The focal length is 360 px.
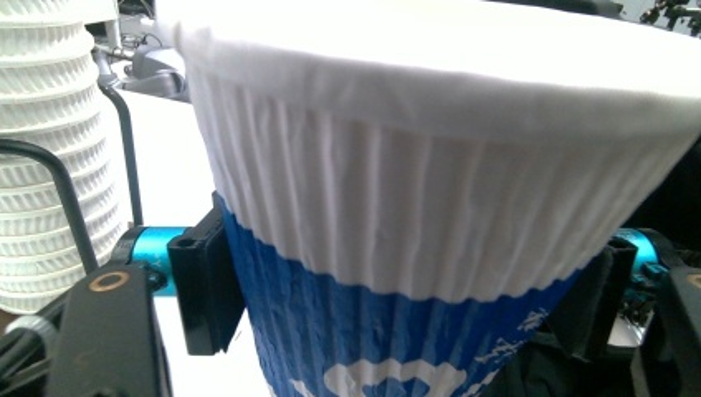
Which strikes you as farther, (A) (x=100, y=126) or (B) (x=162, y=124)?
(B) (x=162, y=124)

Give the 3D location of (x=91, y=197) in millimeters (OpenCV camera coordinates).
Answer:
(-141, 0, 194)

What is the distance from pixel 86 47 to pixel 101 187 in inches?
2.92

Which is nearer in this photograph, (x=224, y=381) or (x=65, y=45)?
(x=65, y=45)

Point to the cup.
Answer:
(414,248)

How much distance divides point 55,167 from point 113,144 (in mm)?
51

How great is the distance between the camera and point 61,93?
0.527ft

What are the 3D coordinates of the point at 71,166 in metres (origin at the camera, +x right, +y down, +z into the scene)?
(-0.139, -0.016, 0.177)

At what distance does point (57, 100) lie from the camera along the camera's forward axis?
16.1 cm

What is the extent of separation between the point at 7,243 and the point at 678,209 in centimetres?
47.5

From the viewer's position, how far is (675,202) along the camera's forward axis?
0.307 metres

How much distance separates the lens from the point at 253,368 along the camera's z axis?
0.224m

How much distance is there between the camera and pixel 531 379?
0.340 m

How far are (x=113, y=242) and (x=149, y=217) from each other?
94 millimetres

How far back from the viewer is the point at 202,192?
0.355 metres

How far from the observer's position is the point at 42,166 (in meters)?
0.166

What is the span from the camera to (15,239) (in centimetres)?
17.9

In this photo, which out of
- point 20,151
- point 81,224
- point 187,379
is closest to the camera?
point 20,151
